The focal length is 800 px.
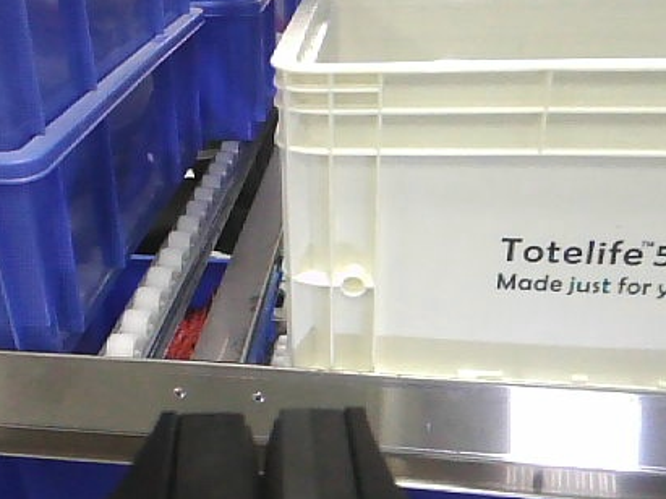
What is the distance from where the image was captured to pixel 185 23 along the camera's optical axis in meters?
0.801

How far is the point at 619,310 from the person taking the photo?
473 mm

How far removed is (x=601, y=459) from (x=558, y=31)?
37.6cm

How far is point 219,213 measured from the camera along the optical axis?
2.701 ft

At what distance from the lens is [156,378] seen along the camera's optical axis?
0.496 metres

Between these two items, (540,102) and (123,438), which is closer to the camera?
(540,102)

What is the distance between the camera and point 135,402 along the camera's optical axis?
504 millimetres

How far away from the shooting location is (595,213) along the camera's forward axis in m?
0.446

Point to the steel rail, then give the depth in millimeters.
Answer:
[5, 386], 518 millimeters

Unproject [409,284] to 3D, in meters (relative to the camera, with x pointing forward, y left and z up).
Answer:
(0.471, -0.044, -0.020)

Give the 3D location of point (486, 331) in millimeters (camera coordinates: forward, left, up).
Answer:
(484, -90, -49)

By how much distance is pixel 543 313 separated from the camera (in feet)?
1.563

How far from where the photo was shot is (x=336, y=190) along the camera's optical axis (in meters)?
0.448

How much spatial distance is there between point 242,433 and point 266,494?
0.014 m

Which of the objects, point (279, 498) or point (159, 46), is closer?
point (279, 498)

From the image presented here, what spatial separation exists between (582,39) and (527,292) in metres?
0.311

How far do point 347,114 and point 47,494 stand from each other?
2.515 ft

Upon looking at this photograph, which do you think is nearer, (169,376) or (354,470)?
(354,470)
